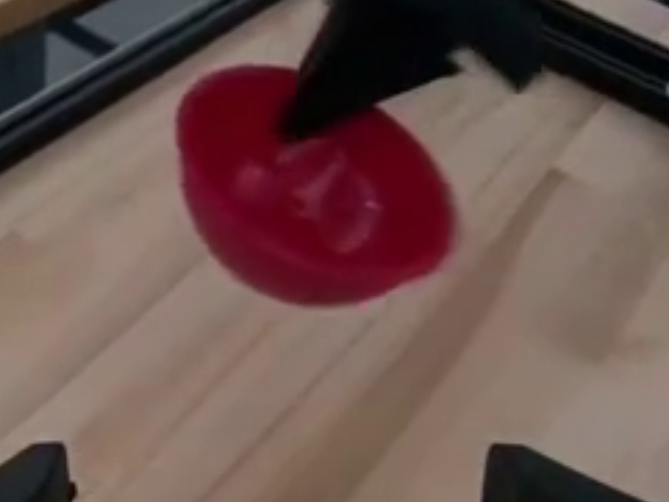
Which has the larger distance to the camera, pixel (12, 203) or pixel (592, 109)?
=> Pixel (592, 109).
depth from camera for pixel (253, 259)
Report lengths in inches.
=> About 13.1 in.
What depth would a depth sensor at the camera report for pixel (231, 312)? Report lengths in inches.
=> About 19.4 in.
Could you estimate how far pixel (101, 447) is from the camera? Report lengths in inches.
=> About 16.1 in.
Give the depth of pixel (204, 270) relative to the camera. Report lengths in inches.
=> About 20.1 in.
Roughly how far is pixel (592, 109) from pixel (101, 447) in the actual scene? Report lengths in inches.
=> About 19.2 in.
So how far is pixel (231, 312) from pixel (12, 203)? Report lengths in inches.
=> About 5.7 in.
